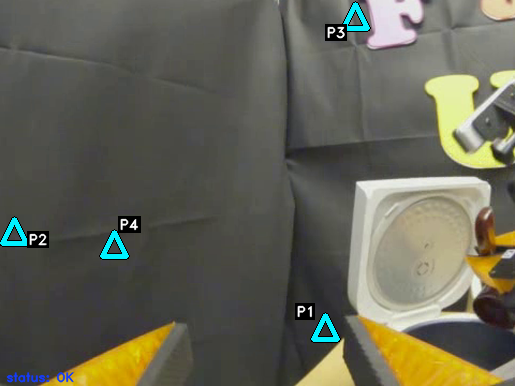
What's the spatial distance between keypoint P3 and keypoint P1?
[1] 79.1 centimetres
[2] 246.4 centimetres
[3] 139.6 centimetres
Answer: 3
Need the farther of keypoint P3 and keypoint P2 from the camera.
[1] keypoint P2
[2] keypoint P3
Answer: 2
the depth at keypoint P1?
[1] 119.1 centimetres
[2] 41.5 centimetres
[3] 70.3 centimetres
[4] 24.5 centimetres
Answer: 1
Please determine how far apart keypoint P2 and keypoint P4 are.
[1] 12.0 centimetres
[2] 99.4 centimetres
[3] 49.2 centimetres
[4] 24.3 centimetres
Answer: 4
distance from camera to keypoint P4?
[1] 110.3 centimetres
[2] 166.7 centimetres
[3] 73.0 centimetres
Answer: 3
